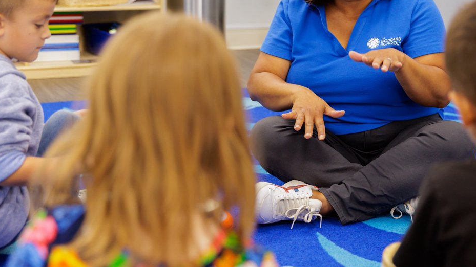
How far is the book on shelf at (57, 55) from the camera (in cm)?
310.0
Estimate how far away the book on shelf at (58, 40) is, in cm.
310.4
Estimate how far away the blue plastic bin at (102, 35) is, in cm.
324.8
